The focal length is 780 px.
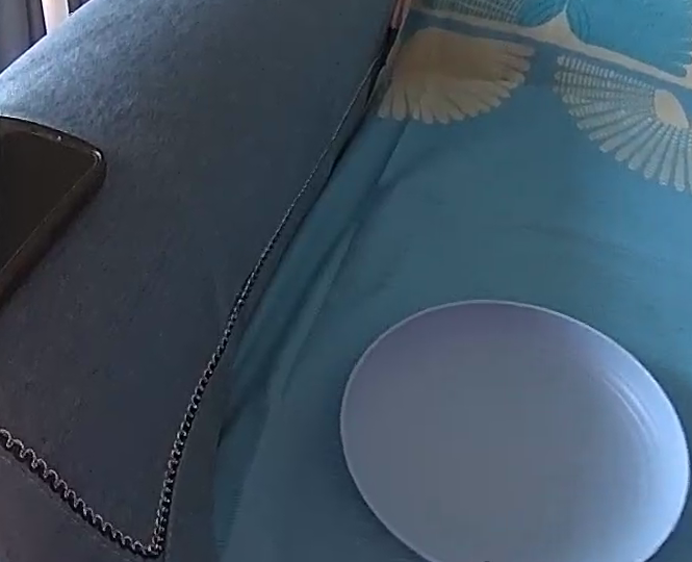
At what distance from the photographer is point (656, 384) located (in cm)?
43.2

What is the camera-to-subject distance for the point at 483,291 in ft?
1.688

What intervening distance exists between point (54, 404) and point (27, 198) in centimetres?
8.9

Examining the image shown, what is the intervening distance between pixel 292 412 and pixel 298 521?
68 mm

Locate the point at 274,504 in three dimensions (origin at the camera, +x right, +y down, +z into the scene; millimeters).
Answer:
(-38, 110, 380)

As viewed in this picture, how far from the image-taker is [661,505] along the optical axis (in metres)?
0.380

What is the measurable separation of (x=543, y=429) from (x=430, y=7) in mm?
448

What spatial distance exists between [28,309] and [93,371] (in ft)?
0.124

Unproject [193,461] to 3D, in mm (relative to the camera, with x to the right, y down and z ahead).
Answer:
(-78, 86, 374)

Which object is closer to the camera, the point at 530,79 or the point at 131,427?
the point at 131,427

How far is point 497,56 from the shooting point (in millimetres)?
714

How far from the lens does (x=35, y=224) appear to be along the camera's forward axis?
0.303m

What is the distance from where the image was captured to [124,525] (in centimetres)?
30.0

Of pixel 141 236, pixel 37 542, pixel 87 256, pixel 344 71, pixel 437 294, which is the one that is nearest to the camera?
pixel 37 542

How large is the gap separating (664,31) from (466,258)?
0.341 metres

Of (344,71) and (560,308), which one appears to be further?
(344,71)

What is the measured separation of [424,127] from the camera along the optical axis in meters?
0.657

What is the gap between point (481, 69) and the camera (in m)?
0.714

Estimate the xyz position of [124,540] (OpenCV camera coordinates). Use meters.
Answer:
(-0.094, 0.100, 0.296)

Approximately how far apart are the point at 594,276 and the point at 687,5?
0.323 metres

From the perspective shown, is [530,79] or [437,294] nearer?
[437,294]

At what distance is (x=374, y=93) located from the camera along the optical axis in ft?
2.231

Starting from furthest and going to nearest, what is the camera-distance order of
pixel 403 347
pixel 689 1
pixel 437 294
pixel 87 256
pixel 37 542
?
pixel 689 1 > pixel 437 294 > pixel 403 347 > pixel 87 256 > pixel 37 542
